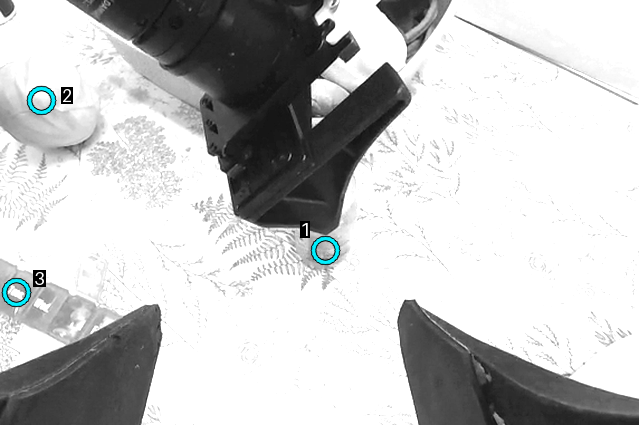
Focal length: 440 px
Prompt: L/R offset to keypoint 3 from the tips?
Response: Left by 22.7 centimetres

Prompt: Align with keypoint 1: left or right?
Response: Right

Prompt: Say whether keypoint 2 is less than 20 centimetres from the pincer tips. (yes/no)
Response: No

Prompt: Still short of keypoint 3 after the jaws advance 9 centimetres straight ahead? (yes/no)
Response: Yes

